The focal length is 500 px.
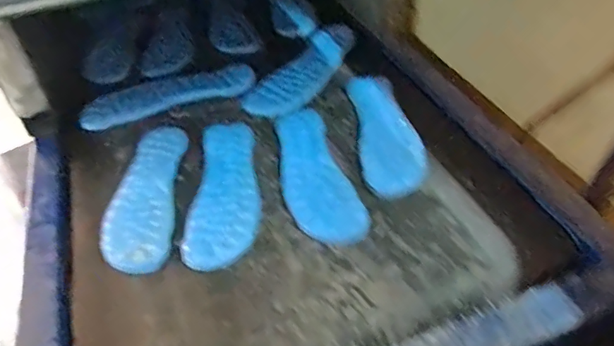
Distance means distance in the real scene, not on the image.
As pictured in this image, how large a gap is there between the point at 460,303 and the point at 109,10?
0.650 meters

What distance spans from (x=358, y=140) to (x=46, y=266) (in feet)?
1.303

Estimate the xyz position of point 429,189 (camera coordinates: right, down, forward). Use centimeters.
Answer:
(14.3, 1.9, 58.7)

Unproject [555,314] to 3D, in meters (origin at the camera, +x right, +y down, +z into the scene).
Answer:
(0.219, 0.125, 0.442)

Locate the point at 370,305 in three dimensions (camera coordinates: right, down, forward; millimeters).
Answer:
(61, 128, 485)

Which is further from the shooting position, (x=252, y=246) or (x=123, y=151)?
(x=123, y=151)

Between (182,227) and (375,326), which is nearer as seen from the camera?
(375,326)

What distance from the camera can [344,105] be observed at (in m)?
0.711

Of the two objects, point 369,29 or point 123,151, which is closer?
point 123,151

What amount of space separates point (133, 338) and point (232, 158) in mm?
255

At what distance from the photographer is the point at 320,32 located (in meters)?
0.864

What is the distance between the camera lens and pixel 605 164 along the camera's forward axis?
0.511 metres

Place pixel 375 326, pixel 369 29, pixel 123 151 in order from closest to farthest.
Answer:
pixel 375 326, pixel 123 151, pixel 369 29

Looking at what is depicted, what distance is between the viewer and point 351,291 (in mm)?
494

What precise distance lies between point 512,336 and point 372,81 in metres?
0.426

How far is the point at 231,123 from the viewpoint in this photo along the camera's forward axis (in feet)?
2.323

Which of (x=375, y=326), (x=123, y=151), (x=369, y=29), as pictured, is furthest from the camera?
(x=369, y=29)

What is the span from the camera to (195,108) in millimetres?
742

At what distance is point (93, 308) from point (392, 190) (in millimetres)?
349

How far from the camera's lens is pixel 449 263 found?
1.689 ft

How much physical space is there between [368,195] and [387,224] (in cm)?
4.7

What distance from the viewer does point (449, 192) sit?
58.1 cm

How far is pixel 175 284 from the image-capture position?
523mm
